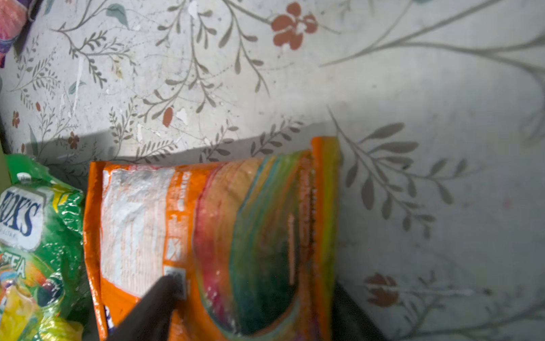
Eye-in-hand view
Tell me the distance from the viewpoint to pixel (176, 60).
Close to 0.119 m.
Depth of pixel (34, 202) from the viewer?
It's about 0.133 m away.
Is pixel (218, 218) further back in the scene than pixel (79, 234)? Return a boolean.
False
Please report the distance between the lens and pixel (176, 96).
About 0.121 m from the camera.
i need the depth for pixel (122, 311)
0.093 m, roughly.
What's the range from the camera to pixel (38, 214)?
Somewhere near 0.130 m.
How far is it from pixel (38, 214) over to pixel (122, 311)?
Around 0.097 m, point to point.
